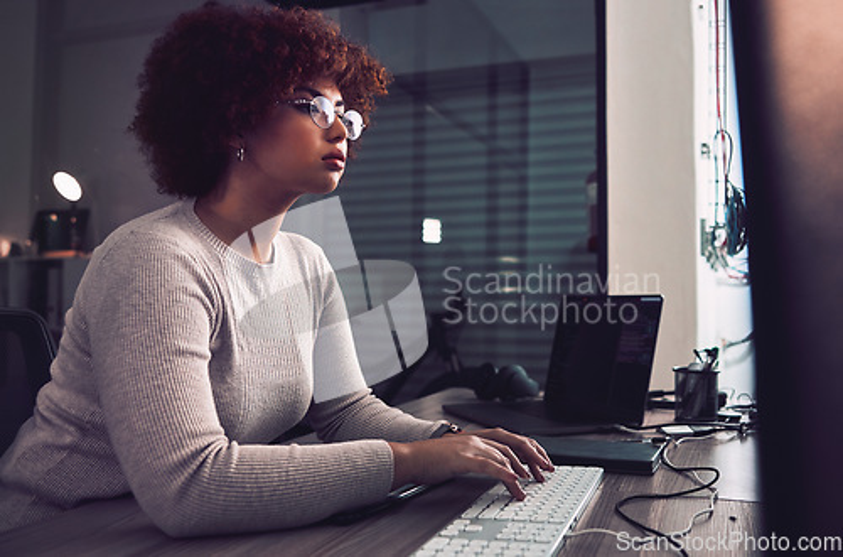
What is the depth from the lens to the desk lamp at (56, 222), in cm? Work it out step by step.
Edge pixels: (60, 170), (60, 255)
Actual size across the view: about 30.5 cm
Size in the image = 255 - 170 = 85 px
Focal length: about 650 px
Distance = focal length * actual size / size in the image = 650 * 30.5 / 85 = 233.2 cm
